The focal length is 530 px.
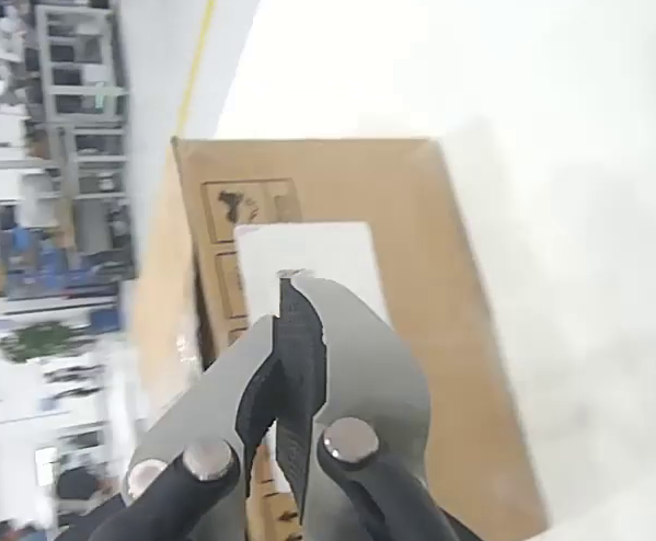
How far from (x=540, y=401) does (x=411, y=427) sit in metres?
0.207

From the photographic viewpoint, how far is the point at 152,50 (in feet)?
12.614

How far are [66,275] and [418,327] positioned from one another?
5.732 meters

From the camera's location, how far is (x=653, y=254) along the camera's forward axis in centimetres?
22.0

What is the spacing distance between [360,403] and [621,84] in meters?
0.201

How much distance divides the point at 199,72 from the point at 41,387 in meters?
5.336

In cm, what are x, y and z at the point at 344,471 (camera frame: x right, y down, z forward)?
(0.2, 3.2, 8.2)

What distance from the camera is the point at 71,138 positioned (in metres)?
4.994

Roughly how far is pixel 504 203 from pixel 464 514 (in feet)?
0.539

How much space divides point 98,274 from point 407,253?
5.623 metres

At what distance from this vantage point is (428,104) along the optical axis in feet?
1.109

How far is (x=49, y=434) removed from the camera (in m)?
6.376

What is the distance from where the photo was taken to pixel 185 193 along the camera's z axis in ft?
0.871

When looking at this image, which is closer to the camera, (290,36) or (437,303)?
(437,303)

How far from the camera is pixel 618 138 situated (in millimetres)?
230

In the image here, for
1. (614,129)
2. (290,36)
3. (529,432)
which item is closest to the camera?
(614,129)

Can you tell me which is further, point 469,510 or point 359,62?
point 359,62

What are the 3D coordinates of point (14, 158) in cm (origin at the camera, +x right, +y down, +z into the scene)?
(-357.3, -127.9, 572.3)

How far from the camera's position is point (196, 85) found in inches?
115.53

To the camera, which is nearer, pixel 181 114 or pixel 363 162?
pixel 363 162

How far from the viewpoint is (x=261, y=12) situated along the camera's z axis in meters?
0.557

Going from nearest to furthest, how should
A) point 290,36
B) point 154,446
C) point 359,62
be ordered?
point 154,446, point 359,62, point 290,36

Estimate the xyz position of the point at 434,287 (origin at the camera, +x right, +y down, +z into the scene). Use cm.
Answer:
(5.7, 1.0, 29.8)
